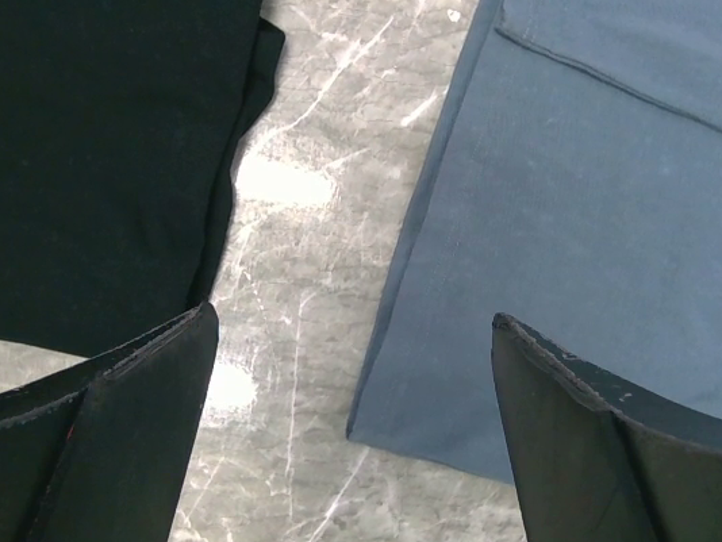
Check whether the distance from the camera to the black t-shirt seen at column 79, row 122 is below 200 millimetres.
no
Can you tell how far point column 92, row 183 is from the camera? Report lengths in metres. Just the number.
0.25
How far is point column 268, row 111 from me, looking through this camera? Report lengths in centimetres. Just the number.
28
